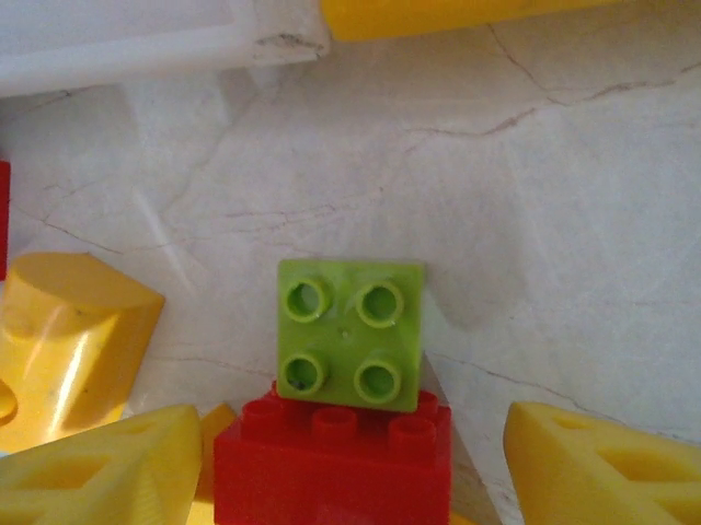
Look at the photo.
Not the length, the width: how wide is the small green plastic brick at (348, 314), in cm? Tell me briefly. 3.1 centimetres
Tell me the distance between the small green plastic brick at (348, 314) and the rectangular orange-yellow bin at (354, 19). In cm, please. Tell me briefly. Straight line: 5.5 centimetres.
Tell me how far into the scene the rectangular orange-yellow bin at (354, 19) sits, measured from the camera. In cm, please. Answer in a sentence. That's 7.3 centimetres.
